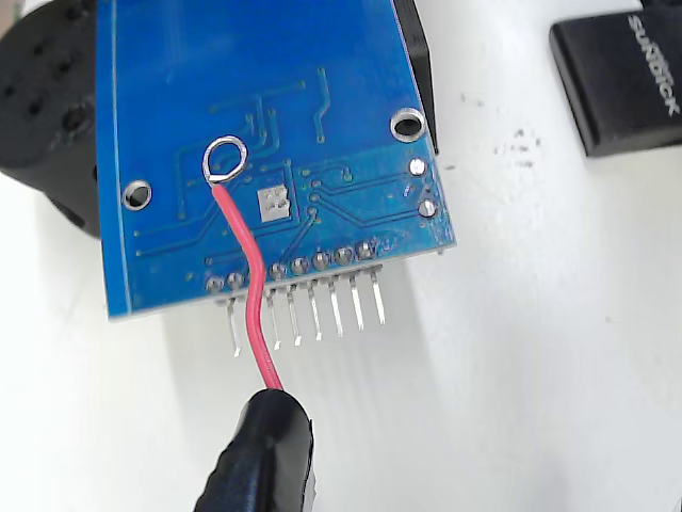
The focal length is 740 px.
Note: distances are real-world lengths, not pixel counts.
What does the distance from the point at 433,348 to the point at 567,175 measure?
0.249 feet

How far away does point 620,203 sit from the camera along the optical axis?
0.786 feet

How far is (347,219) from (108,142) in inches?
2.79

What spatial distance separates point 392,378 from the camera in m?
0.237

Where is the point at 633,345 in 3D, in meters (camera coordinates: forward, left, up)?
(0.226, -0.090, -0.028)

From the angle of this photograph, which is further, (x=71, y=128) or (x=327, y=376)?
(x=327, y=376)

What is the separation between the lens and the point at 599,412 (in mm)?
222

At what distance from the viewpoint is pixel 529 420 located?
8.88 inches

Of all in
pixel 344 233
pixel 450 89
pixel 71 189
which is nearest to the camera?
pixel 344 233

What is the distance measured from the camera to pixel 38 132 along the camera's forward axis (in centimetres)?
19.7

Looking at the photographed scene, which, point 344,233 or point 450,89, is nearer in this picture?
point 344,233

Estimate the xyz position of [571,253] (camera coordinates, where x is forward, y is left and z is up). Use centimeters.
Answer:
(23.8, -7.1, 0.2)

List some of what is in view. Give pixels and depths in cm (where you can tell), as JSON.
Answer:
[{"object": "header pins", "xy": [315, 310]}, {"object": "black block", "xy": [623, 76], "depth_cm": 23.7}, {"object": "board", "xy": [213, 86]}, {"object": "solder bumps", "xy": [299, 265]}, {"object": "ring", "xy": [224, 159]}, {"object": "sleeve", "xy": [261, 453]}]

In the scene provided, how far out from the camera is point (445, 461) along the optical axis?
0.227 m

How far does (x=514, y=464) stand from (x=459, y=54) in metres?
0.149

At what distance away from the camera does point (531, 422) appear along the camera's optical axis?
0.739 ft

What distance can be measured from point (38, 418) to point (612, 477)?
0.687 ft

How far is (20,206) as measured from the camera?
0.914 ft
